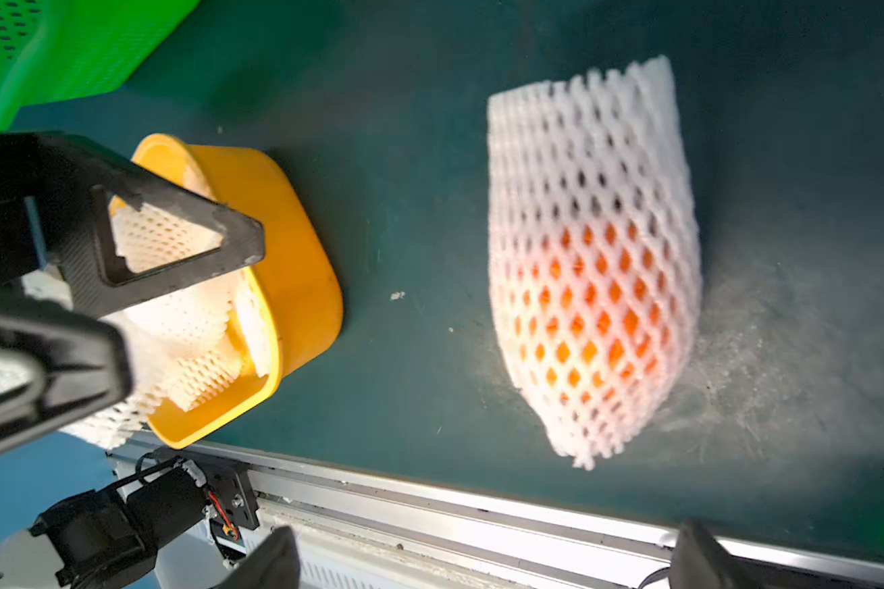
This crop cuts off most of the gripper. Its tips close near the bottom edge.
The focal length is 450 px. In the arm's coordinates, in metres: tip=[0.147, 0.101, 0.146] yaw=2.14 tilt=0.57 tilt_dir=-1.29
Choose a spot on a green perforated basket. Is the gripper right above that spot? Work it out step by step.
Green perforated basket: at (49, 5)
Spot straight below the gripper: (595, 393)
Error right in the image ≈ -0.278 m
Error up in the image ≈ 0.137 m
Image right, in the arm's axes = (cos(yaw), sin(yaw)) = (cos(2.14), sin(2.14)) = (-0.539, 0.842)
Image up, in the arm's axes = (-sin(yaw), cos(yaw)) = (-0.842, -0.539)
Move = error right × image right + error up × image up = -0.278 × (-0.539, 0.842) + 0.137 × (-0.842, -0.539) = (0.034, -0.308) m
Goal = tip + move = (0.147, 0.101) + (0.034, -0.308) = (0.181, -0.207) m
Distance to move = √(0.034² + (-0.308)²) = 0.310 m
Lined up (within 0.02 m)? 0.310 ≥ 0.02, so no
